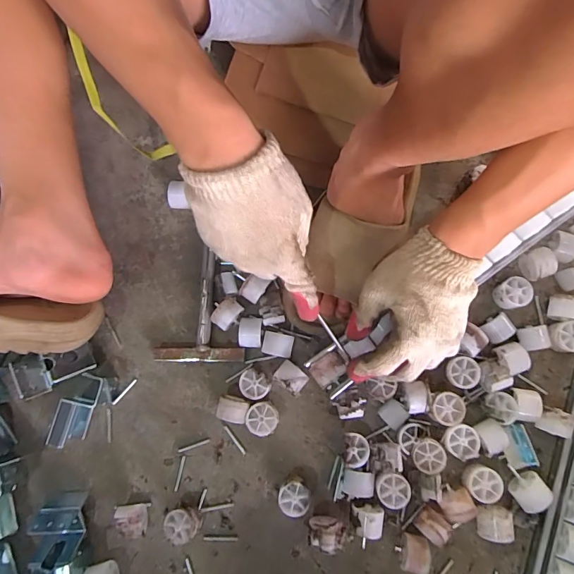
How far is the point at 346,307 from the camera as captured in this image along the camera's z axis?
1.490 ft

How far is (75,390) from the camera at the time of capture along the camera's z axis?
0.48 meters

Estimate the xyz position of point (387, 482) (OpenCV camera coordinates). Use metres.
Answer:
(0.107, 0.208, 0.436)

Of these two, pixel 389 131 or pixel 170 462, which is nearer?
pixel 389 131

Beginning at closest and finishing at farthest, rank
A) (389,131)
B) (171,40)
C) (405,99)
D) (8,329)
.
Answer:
1. (171,40)
2. (405,99)
3. (389,131)
4. (8,329)

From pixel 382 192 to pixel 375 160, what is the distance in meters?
0.06

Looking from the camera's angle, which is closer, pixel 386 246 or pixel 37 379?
pixel 386 246

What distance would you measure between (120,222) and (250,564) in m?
0.42

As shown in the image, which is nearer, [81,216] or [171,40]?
[171,40]

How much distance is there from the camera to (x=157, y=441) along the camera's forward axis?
1.554ft

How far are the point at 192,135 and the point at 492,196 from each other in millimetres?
227

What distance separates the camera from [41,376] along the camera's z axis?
477 mm

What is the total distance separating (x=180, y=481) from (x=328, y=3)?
51.4 cm

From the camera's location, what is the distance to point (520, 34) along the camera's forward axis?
172 millimetres

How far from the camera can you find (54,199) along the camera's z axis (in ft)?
1.32

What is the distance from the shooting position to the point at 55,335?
42.8 cm

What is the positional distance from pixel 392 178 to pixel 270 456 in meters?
0.34

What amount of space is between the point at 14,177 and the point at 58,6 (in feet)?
0.61

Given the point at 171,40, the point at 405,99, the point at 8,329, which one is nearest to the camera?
the point at 171,40

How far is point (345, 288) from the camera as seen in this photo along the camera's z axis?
0.44 metres

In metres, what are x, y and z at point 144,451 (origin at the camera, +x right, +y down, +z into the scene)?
(-0.165, 0.190, 0.472)

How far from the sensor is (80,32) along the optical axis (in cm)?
26.6

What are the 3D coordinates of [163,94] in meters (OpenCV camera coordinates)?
(-0.083, -0.129, 0.273)
